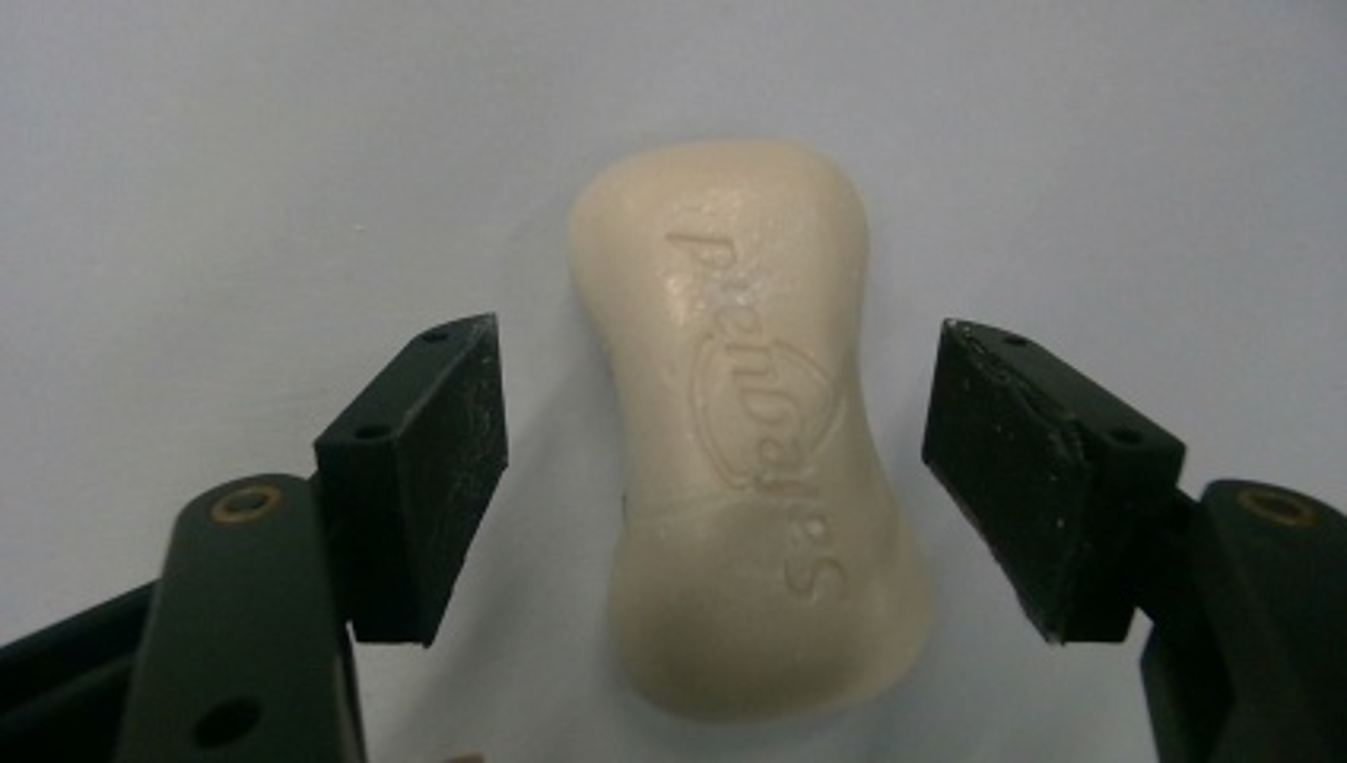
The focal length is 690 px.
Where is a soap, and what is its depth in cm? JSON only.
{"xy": [770, 605], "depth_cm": 10.0}
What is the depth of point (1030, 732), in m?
0.127
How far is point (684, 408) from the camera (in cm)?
10.4
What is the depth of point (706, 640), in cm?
10.1
